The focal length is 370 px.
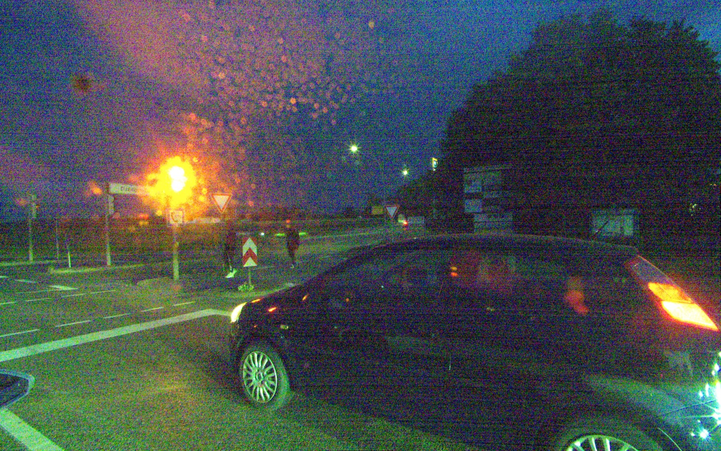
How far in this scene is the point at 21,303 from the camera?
27.1ft

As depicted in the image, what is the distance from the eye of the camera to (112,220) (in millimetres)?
17203

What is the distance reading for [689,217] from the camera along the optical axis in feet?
100

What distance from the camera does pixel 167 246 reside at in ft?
106

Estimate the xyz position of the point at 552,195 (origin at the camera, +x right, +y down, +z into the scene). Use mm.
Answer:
(9752, -1795, 18745)

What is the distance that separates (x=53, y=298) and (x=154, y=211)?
3.55 meters

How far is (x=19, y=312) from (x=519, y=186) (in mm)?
20790

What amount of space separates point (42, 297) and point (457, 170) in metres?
24.1

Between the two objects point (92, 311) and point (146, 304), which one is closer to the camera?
point (92, 311)

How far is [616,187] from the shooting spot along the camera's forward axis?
20049 mm

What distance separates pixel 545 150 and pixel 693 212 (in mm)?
17941

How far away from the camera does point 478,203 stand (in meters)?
25.1

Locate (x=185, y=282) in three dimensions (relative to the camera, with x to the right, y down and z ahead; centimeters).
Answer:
(-554, 150, 1163)

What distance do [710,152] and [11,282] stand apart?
28572 millimetres

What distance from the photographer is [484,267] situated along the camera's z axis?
230cm

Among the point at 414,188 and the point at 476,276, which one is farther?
the point at 414,188

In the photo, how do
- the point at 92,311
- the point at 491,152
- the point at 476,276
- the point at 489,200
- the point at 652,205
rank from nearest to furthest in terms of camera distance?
the point at 476,276, the point at 92,311, the point at 652,205, the point at 491,152, the point at 489,200

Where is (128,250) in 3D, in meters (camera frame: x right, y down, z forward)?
(-18.95, 1.39, 30.02)

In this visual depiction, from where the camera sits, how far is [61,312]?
23.3ft

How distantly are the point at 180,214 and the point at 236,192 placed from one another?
2436 millimetres

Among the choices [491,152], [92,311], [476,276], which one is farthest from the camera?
[491,152]

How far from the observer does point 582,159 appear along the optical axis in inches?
744
